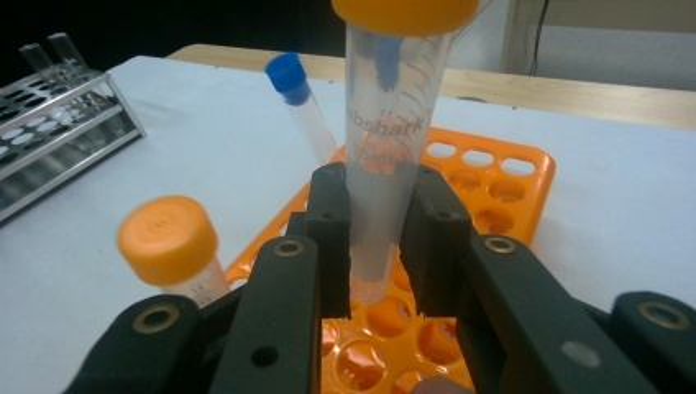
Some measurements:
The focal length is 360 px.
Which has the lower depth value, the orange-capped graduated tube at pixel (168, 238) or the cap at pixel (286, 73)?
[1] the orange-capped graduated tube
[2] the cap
1
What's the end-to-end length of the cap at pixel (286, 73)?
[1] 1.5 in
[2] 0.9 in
2
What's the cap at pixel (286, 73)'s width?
0.6 in
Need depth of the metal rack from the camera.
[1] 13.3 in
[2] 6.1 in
1
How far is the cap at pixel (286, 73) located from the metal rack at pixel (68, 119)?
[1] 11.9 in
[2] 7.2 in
1
